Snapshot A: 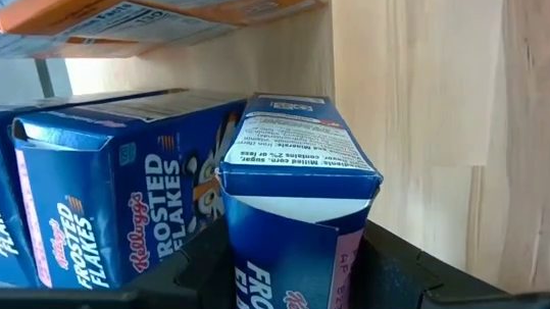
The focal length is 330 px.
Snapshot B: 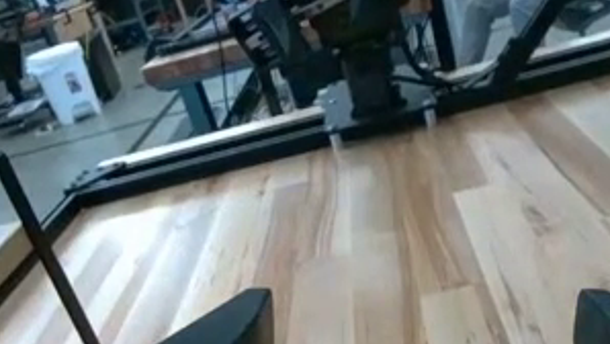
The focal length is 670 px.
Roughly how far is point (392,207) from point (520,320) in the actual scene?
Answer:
Taking depth into account, point (392,207) and point (520,320) are 205 millimetres apart.
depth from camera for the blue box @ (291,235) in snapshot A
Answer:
As far as I can tell, the blue box @ (291,235) in snapshot A is 73 millimetres from the camera.
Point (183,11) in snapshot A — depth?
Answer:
In camera coordinates, point (183,11) in snapshot A has a depth of 120 millimetres.
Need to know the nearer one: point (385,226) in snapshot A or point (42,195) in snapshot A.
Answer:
In the depth comparison of point (385,226) in snapshot A and point (42,195) in snapshot A, the closer one is point (42,195) in snapshot A.
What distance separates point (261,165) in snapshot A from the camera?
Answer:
The distance between the lens and point (261,165) in snapshot A is 73 millimetres.
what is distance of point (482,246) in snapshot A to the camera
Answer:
Relative to the camera, point (482,246) in snapshot A sits at a depth of 326 millimetres.
